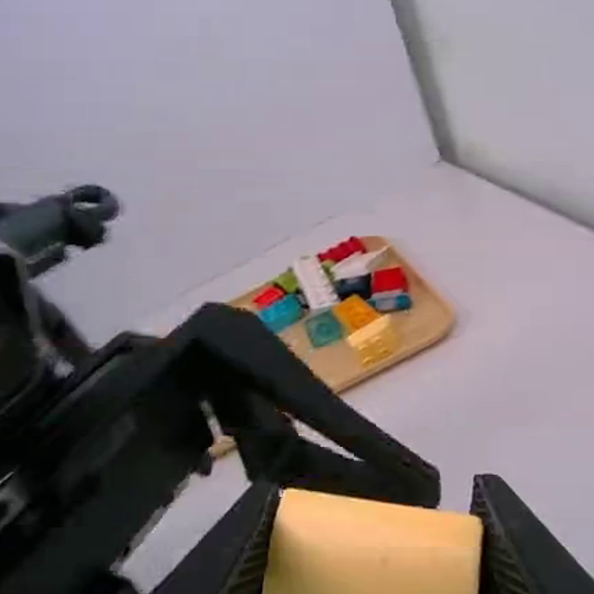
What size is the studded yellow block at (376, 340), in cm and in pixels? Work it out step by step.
True span ≈ 4.2 cm
Edge pixels: (357, 352), (394, 330)
Span in pixels = √((394 - 357)² + (352 - 330)²) = 43 px
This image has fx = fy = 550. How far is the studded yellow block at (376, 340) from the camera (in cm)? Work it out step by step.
Distance from the camera = focal length × true span / span in pixels = 550 × 4.2 / 43 = 53.7 cm
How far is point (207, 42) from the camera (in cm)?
70.5
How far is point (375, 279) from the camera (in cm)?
60.6
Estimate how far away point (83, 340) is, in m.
0.818
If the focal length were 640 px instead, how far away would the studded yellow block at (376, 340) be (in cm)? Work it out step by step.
Distance from the camera = focal length × true span / span in pixels = 640 × 4.2 / 43 = 62.5 cm
